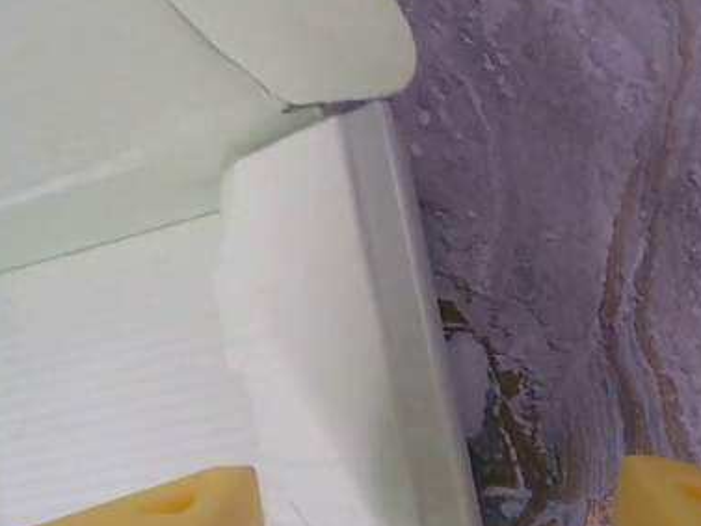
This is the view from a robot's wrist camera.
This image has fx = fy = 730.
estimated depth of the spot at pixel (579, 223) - 137 millimeters
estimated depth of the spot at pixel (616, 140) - 132 millimeters
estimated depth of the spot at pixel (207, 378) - 165 millimeters
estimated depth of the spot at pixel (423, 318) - 106 millimeters
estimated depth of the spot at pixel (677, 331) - 131 millimeters
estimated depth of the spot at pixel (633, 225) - 132 millimeters
